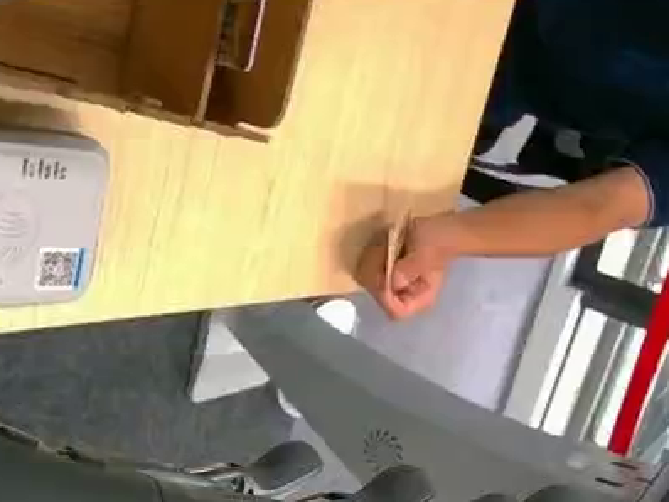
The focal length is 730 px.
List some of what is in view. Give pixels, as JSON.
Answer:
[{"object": "card", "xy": [398, 246]}]

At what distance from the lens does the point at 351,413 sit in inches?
49.21

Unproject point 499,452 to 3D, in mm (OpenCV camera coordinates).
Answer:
(251, 305, 1067)

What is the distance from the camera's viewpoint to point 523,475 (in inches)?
40.55

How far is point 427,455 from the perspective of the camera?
3.766ft

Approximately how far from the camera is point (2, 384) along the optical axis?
4.150 feet

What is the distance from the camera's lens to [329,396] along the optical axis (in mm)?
1281

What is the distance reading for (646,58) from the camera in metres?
0.768

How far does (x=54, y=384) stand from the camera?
4.447ft

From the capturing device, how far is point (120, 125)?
39.7cm

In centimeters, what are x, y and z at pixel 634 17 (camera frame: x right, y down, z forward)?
(31.8, -24.7, 76.5)
